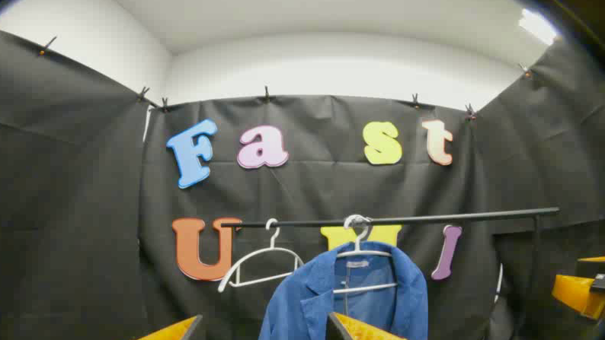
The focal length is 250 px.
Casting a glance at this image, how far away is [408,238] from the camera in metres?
0.895

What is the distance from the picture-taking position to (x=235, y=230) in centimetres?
87.4

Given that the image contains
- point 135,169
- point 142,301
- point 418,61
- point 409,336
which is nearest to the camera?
point 409,336

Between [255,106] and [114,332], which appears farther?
[255,106]

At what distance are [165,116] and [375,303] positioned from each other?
1210mm

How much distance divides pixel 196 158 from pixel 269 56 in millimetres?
1181

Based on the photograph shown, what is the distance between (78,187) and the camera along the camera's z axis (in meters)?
0.564

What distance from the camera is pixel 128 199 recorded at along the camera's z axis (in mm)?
796

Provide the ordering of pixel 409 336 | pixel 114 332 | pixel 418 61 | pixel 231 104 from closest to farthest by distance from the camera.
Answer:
pixel 409 336, pixel 114 332, pixel 231 104, pixel 418 61

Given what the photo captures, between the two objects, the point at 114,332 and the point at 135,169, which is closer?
the point at 114,332

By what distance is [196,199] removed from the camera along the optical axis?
0.922 metres

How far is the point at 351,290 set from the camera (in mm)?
461

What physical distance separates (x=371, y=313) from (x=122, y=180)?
1.008 metres

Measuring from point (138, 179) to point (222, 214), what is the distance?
0.422 meters

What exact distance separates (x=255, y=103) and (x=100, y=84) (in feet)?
2.374

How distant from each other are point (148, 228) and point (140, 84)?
4.001 ft

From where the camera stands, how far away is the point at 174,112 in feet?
3.456

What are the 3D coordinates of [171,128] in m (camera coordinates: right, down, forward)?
(-0.599, -0.246, 1.022)

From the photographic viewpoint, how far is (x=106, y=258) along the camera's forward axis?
0.603m

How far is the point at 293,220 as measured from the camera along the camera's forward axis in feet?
3.011

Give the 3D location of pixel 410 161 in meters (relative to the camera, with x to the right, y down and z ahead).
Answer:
(0.475, -0.059, 1.007)

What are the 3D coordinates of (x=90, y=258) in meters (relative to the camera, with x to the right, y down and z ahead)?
(-0.710, 0.302, 0.535)

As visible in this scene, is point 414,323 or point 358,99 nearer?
point 414,323
